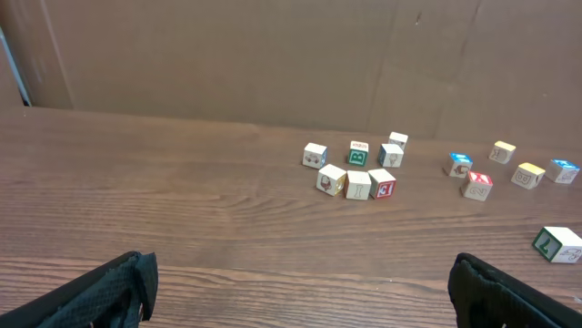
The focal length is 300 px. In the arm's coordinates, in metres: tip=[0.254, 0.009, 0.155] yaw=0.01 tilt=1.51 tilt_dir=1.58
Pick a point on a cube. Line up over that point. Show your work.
Cube: at (556, 242)
Going straight down, the gripper lands: below the picture
Gap right in the picture: about 0.317 m
Gap up in the picture: about 0.182 m
Picture right, in the arm's axes = (cos(yaw), sin(yaw)) = (cos(0.01), sin(0.01)) = (1.000, 0.010)
Picture up, in the arm's axes = (-sin(yaw), cos(yaw)) = (-0.010, 1.000)
Move = gap right * picture right + gap up * picture up = 0.317 * (1.000, 0.010) + 0.182 * (-0.010, 1.000) = (0.315, 0.185) m
Goal = tip + move = (0.254, 0.009) + (0.315, 0.185) = (0.569, 0.194) m
Length of the move = sqrt(0.315^2 + 0.185^2) = 0.365 m
Lined up to begin with (within 0.02 m)? 0.365 >= 0.02, so no
